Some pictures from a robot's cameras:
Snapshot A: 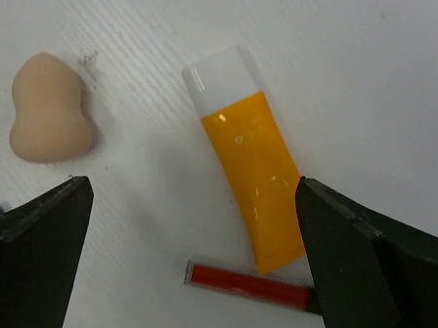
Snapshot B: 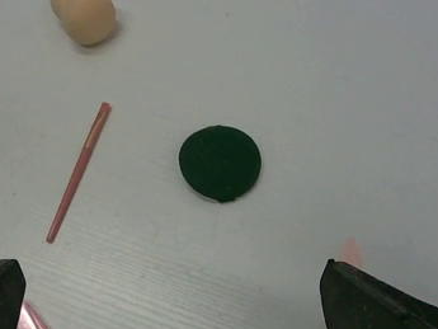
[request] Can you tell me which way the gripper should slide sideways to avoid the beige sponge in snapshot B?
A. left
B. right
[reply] B.
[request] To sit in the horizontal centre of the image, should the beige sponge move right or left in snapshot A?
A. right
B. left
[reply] A.
